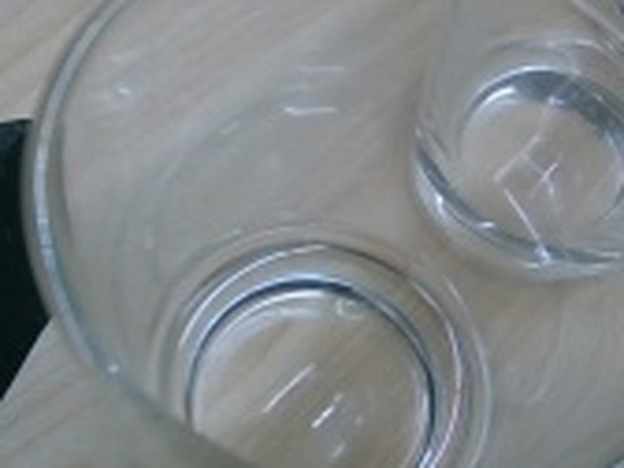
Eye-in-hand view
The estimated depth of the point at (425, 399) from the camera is 0.165 m.
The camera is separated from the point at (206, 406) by 0.159 m.
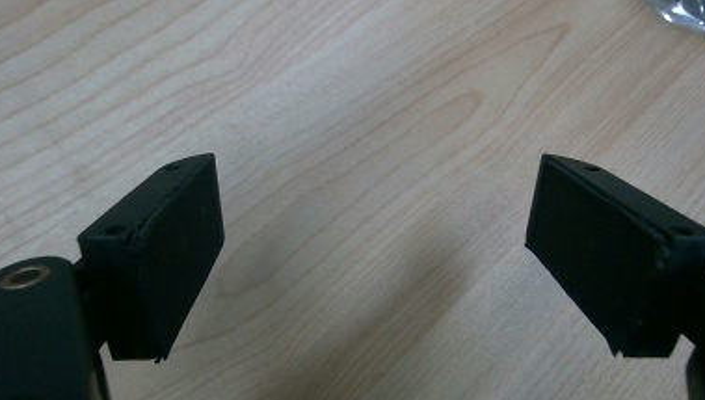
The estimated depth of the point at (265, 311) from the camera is 0.119 m.
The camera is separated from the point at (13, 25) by 0.130 m.
